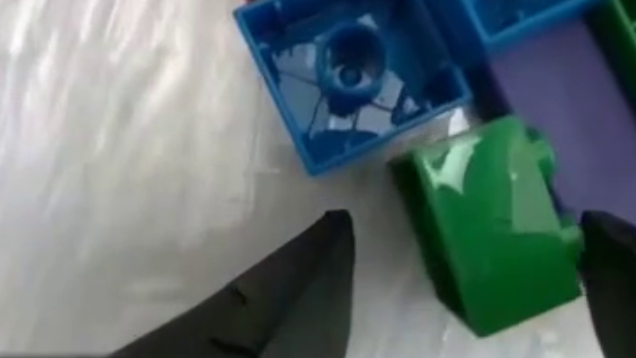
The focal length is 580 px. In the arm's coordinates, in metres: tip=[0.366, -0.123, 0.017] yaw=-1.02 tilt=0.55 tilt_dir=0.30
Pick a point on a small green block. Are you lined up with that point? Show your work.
Small green block: at (491, 231)
Going straight down, the gripper lands at: (460, 244)
Gap right in the picture ≈ 0.002 m
Gap up in the picture ≈ 0.002 m
Picture right, in the arm's axes = (cos(yaw), sin(yaw)) = (cos(-1.02), sin(-1.02)) = (0.523, -0.852)
Picture up, in the arm's axes = (-sin(yaw), cos(yaw)) = (0.852, 0.523)
Move = gap right × picture right + gap up × picture up = 0.002 × (0.523, -0.852) + 0.002 × (0.852, 0.523) = (0.003, -0.001) m
Goal = tip + move = (0.366, -0.123) + (0.003, -0.001) = (0.369, -0.124) m
Distance to move = √(0.003² + (-0.001)²) = 0.003 m
Lined up (within 0.02 m)? 0.003 < 0.02, so yes
